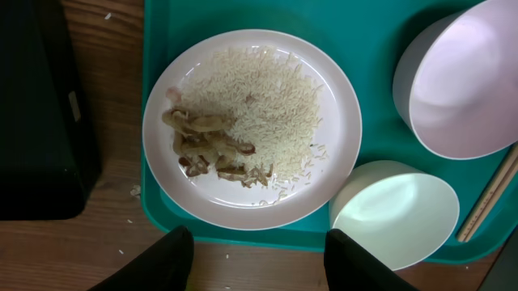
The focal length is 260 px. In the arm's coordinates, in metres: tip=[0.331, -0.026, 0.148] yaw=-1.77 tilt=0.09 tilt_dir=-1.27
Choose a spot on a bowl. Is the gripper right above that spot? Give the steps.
Bowl: pixel (394, 205)
Where the gripper would land: (246, 122)
Error right in the picture: about 0.161 m
Error up in the picture: about -0.102 m
Picture right, in the arm's axes = (cos(yaw), sin(yaw)) = (cos(-1.77), sin(-1.77)) = (-0.198, -0.980)
Picture up, in the arm's axes = (-sin(yaw), cos(yaw)) = (0.980, -0.198)
Move = error right * picture right + error up * picture up = 0.161 * (-0.198, -0.980) + (-0.102) * (0.980, -0.198) = (-0.132, -0.138) m
Target = tip + move = (0.331, -0.026) + (-0.132, -0.138) = (0.199, -0.164) m
Distance to move = sqrt((-0.132)^2 + (-0.138)^2) = 0.191 m
Lined up (within 0.02 m)? 0.191 >= 0.02, so no
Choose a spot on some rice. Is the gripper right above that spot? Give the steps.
Rice: pixel (247, 86)
Where the gripper would land: (246, 122)
Error right in the picture: about 0.001 m
Error up in the picture: about 0.029 m
Picture right, in the arm's axes = (cos(yaw), sin(yaw)) = (cos(-1.77), sin(-1.77)) = (-0.198, -0.980)
Picture up, in the arm's axes = (-sin(yaw), cos(yaw)) = (0.980, -0.198)
Move = error right * picture right + error up * picture up = 0.001 * (-0.198, -0.980) + 0.029 * (0.980, -0.198) = (0.028, -0.007) m
Target = tip + move = (0.331, -0.026) + (0.028, -0.007) = (0.359, -0.033) m
Distance to move = sqrt(0.028^2 + (-0.007)^2) = 0.029 m
Lined up (within 0.02 m)? 0.029 >= 0.02, so no
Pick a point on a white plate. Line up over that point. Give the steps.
White plate: pixel (225, 204)
Where the gripper would land: (246, 122)
Error right in the picture: about -0.021 m
Error up in the picture: about -0.091 m
Picture right, in the arm's axes = (cos(yaw), sin(yaw)) = (cos(-1.77), sin(-1.77)) = (-0.198, -0.980)
Picture up, in the arm's axes = (-sin(yaw), cos(yaw)) = (0.980, -0.198)
Move = error right * picture right + error up * picture up = -0.021 * (-0.198, -0.980) + (-0.091) * (0.980, -0.198) = (-0.085, 0.039) m
Target = tip + move = (0.331, -0.026) + (-0.085, 0.039) = (0.246, 0.013) m
Distance to move = sqrt((-0.085)^2 + 0.039^2) = 0.094 m
Lined up before moving (within 0.02 m)? 0.094 >= 0.02, so no
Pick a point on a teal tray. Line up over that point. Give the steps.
Teal tray: pixel (362, 31)
Where the gripper would land: (246, 122)
Error right in the picture: about 0.095 m
Error up in the picture: about 0.071 m
Picture right, in the arm's axes = (cos(yaw), sin(yaw)) = (cos(-1.77), sin(-1.77)) = (-0.198, -0.980)
Picture up, in the arm's axes = (-sin(yaw), cos(yaw)) = (0.980, -0.198)
Move = error right * picture right + error up * picture up = 0.095 * (-0.198, -0.980) + 0.071 * (0.980, -0.198) = (0.051, -0.107) m
Target = tip + move = (0.331, -0.026) + (0.051, -0.107) = (0.382, -0.133) m
Distance to move = sqrt(0.051^2 + (-0.107)^2) = 0.119 m
Lined up before moving (within 0.02 m)? 0.119 >= 0.02, so no
